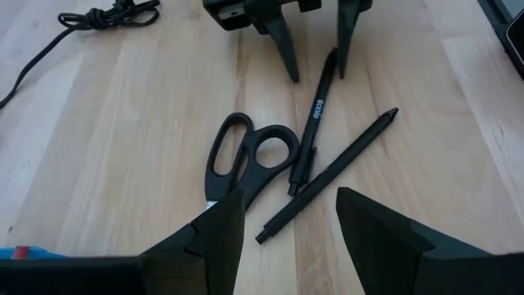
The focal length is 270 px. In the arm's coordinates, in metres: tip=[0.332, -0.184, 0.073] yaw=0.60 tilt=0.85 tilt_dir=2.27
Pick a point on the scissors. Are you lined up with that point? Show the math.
Scissors: at (257, 176)
Going straight down, the gripper lands at: (292, 234)
Error right in the image ≈ -0.023 m
Error up in the image ≈ 0.040 m
Image right, in the arm's axes = (cos(yaw), sin(yaw)) = (cos(0.60), sin(0.60)) = (0.825, 0.565)
Image up, in the arm's axes = (-sin(yaw), cos(yaw)) = (-0.565, 0.825)
Move = error right * image right + error up * image up = -0.023 * (0.825, 0.565) + 0.040 * (-0.565, 0.825) = (-0.042, 0.020) m
New position = tip + move = (0.332, -0.184) + (-0.042, 0.020) = (0.290, -0.164) m
Length of the move = sqrt((-0.042)^2 + 0.020^2) = 0.047 m
Lined up (within 0.02 m)? 0.047 >= 0.02, so no
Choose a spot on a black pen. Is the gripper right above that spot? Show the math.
Black pen: at (303, 199)
Going straight down, the gripper lands at: (292, 234)
Error right in the image ≈ 0.009 m
Error up in the image ≈ 0.023 m
Image right, in the arm's axes = (cos(yaw), sin(yaw)) = (cos(0.60), sin(0.60)) = (0.825, 0.565)
Image up, in the arm's axes = (-sin(yaw), cos(yaw)) = (-0.565, 0.825)
Move = error right * image right + error up * image up = 0.009 * (0.825, 0.565) + 0.023 * (-0.565, 0.825) = (-0.006, 0.024) m
New position = tip + move = (0.332, -0.184) + (-0.006, 0.024) = (0.326, -0.160) m
Length of the move = sqrt((-0.006)^2 + 0.024^2) = 0.025 m
Lined up (within 0.02 m)? 0.025 >= 0.02, so no
